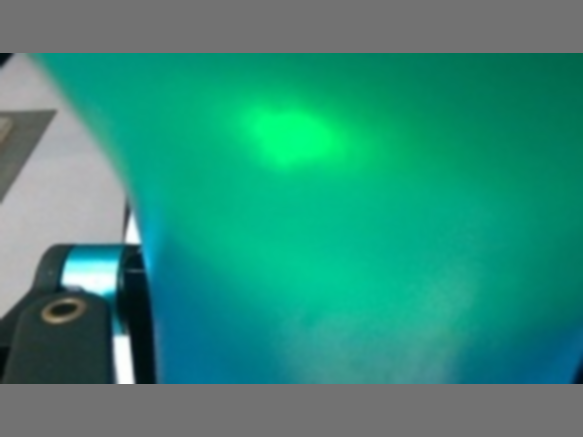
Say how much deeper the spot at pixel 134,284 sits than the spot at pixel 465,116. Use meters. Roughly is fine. 0.04 metres
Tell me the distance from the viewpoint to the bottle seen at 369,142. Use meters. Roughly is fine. 0.05 metres
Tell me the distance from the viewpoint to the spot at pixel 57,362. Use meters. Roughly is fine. 0.06 metres
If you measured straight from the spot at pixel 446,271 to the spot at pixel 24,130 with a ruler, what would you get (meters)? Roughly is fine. 1.69 metres
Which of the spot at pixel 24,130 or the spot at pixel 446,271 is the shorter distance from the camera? The spot at pixel 446,271
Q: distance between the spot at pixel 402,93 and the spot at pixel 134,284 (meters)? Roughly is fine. 0.06 metres
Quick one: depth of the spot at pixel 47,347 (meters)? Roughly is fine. 0.06 metres
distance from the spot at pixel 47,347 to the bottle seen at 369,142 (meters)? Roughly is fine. 0.05 metres
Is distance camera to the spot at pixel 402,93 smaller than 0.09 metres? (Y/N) Y
